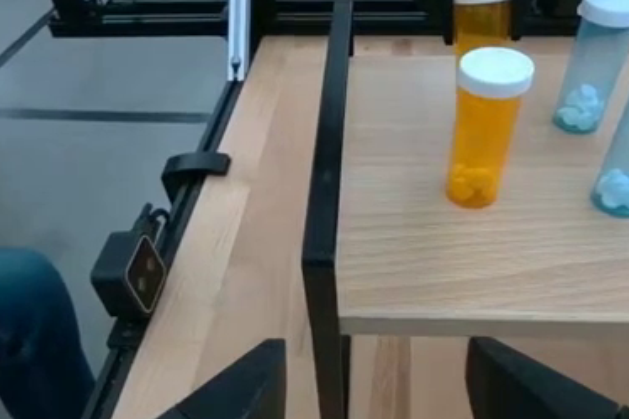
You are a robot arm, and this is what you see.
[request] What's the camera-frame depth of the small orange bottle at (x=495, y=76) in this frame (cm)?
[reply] I'd estimate 19.3cm.
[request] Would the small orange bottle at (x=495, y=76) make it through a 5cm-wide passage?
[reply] yes
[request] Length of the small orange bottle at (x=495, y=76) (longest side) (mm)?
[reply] Around 64mm, longest side.
